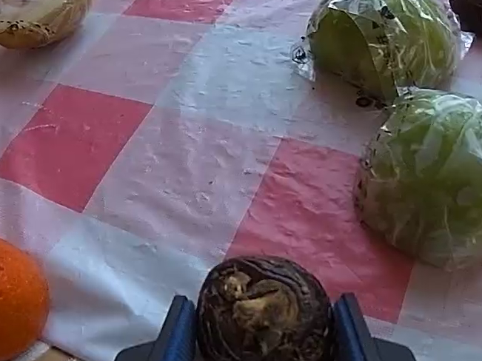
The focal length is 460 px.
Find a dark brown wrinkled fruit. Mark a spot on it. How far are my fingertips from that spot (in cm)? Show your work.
Where the fingertips would meet: pixel (269, 323), depth ≈ 12.9 cm
Dark brown wrinkled fruit: pixel (266, 331), depth ≈ 10.8 cm
Forward = object depth − fingertip depth = 10.8 − 12.9 = -2.1 cm
Right of the fingertips ≈ -0.1 cm
Down from the fingertips ≈ -0.4 cm
Distance = √(forward² + right² + down²) = √((-2.1)² + (-0.1)² + (-0.4)²) = 2.1 cm
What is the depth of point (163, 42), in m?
0.208
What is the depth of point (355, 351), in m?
0.095
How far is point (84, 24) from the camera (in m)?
0.227
